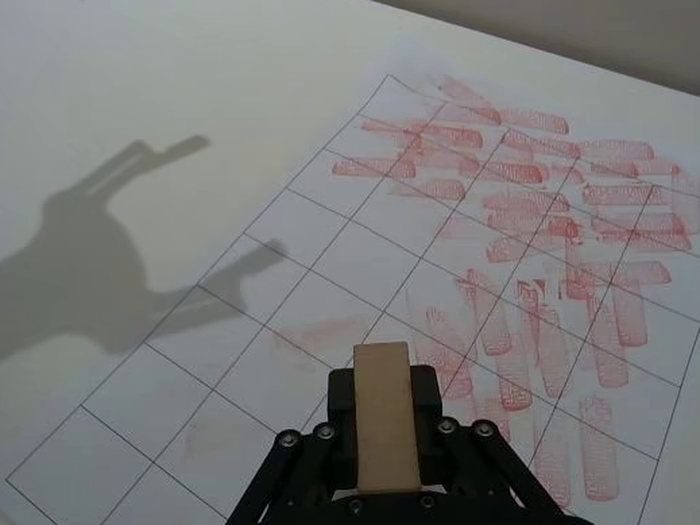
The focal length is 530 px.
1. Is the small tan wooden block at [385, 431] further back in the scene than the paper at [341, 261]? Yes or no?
no
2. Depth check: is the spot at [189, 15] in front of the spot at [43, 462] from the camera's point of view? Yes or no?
no
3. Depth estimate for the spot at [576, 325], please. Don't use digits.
nine inches
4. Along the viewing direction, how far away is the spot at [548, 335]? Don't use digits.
nine inches
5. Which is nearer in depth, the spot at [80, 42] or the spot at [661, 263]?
the spot at [661, 263]
